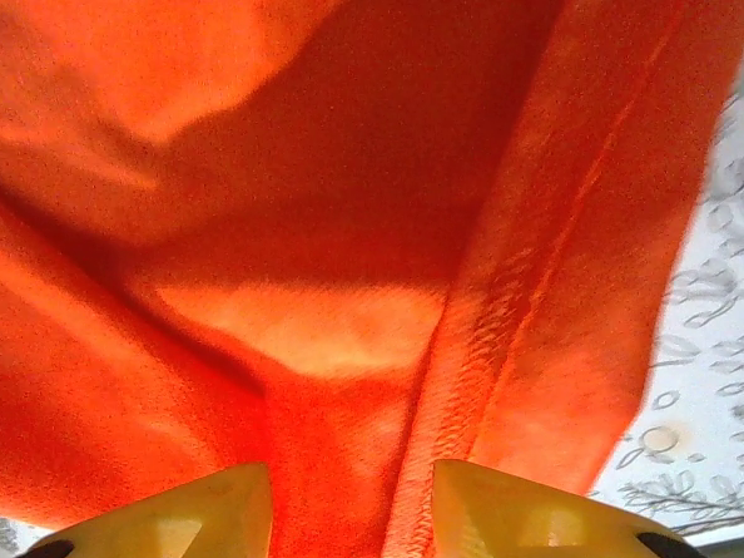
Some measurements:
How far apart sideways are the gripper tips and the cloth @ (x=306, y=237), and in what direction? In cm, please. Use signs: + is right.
-1.1
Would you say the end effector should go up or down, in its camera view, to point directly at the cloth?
up
